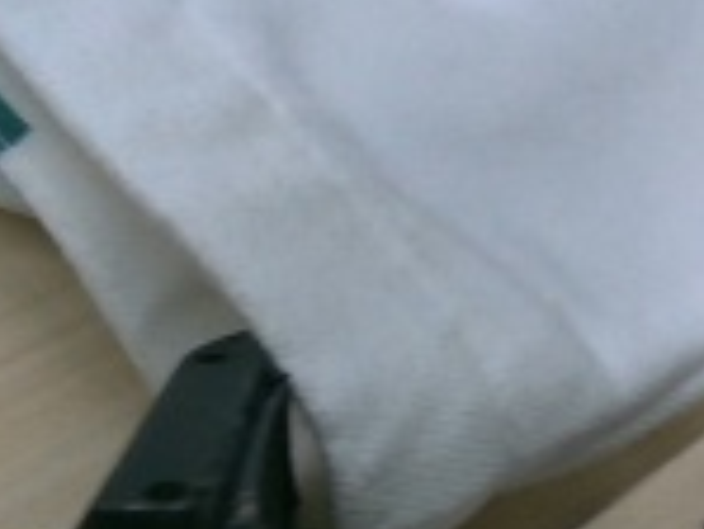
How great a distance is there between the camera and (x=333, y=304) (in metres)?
0.09

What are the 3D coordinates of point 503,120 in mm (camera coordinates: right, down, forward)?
(20, -19, 136)

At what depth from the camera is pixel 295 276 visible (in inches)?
3.71

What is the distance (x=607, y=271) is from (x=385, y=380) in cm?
3.9

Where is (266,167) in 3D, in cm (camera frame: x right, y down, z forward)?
(-0.8, -0.9, 10.1)

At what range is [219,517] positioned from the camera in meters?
0.07

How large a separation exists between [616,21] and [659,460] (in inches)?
2.92

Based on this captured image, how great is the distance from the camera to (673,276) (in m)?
0.12

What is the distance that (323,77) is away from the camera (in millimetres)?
133

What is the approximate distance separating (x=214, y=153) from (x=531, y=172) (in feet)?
0.15

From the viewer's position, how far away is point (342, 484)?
0.284ft

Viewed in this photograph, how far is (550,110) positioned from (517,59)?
1.1 centimetres

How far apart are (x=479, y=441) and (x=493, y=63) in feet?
0.23

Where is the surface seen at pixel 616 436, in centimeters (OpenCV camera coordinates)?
(2.7, 1.8, 10.4)

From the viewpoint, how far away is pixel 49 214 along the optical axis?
115 mm

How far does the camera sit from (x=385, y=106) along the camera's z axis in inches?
5.23

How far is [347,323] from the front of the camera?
9.2 centimetres

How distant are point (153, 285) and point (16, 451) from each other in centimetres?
3.8
